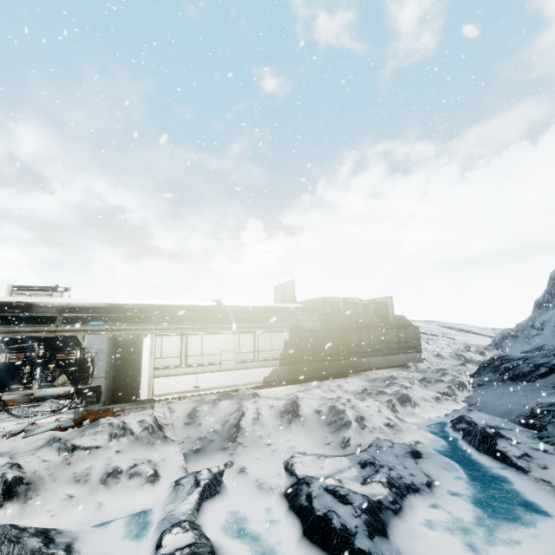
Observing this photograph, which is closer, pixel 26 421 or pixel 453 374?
pixel 26 421

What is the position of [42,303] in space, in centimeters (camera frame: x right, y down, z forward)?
(-1072, 120, 1263)

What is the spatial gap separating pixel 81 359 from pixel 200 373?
1005cm

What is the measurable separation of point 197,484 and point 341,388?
30.4ft

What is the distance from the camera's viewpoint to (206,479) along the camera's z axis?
6.67 meters

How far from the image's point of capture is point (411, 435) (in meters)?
9.47

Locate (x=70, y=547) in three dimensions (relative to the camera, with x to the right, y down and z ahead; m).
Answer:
(-3.71, 4.84, 4.97)

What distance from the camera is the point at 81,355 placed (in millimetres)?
17500

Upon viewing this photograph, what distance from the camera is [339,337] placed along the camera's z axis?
55.4ft

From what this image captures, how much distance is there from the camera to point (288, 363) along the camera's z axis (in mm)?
14922

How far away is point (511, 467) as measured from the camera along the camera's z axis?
24.0 ft

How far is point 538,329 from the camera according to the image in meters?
26.2

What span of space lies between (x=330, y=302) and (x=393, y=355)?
5444 millimetres

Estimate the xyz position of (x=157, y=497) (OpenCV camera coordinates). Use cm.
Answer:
(-283, 517, 653)

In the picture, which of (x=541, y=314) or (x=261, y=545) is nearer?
(x=261, y=545)

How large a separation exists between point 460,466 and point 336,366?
28.6 feet

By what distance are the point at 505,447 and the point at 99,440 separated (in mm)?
11525

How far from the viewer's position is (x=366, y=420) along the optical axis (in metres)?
9.87

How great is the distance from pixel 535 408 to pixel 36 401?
72.6 ft

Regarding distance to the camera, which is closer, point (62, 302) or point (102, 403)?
point (102, 403)

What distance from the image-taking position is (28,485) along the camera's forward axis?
20.2 feet

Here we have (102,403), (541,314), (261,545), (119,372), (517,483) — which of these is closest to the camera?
(261,545)

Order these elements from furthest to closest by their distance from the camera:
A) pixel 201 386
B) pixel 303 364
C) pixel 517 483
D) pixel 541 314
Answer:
pixel 541 314 → pixel 303 364 → pixel 201 386 → pixel 517 483
